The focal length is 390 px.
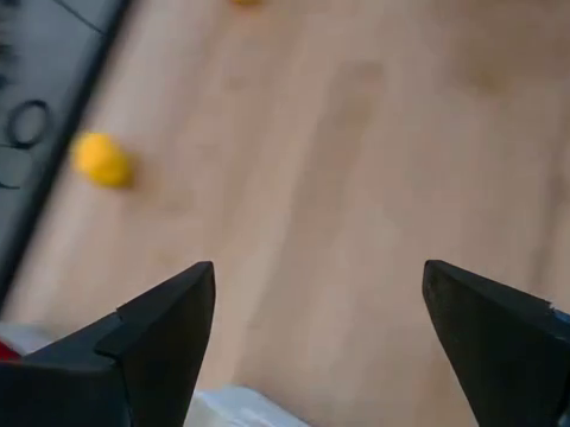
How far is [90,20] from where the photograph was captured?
2.030m

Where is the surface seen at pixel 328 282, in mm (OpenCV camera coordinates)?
(35, 56, 308)

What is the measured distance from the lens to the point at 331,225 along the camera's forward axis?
32.1cm

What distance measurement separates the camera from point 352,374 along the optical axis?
0.924ft

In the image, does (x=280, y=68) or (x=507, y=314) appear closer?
(x=507, y=314)

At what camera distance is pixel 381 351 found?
279 mm

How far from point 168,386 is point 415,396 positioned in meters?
0.240

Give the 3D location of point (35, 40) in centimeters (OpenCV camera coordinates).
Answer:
(-142.8, -98.7, 217.1)

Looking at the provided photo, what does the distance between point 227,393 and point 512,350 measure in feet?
0.817

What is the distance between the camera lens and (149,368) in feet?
0.214

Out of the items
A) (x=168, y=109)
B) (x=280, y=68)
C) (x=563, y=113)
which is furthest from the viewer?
(x=168, y=109)

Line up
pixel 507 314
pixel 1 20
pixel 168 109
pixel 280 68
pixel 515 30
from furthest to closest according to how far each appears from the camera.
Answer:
pixel 1 20 → pixel 168 109 → pixel 280 68 → pixel 515 30 → pixel 507 314

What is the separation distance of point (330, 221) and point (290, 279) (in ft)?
0.193

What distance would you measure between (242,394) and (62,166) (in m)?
0.352

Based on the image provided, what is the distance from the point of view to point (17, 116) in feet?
6.589

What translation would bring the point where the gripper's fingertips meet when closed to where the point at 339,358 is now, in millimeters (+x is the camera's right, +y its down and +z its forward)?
(31, 89, 178)

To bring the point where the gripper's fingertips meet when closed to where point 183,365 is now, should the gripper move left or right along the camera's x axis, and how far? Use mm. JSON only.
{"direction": "left", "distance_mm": 31}

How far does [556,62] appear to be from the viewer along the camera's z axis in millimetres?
296

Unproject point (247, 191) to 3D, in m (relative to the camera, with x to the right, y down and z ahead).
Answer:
(-0.035, -0.020, 0.359)

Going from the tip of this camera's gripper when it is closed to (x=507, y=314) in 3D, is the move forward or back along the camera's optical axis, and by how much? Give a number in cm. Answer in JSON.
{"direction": "back", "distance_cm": 3.6}

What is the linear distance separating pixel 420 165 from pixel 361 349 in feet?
0.496

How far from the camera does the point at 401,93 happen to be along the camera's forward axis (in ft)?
1.095

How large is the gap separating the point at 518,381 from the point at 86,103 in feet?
1.732

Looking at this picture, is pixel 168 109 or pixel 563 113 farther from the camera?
pixel 168 109

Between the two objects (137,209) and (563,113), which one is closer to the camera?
(563,113)

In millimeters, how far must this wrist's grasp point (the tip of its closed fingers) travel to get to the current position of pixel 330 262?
205

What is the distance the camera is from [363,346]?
0.284m
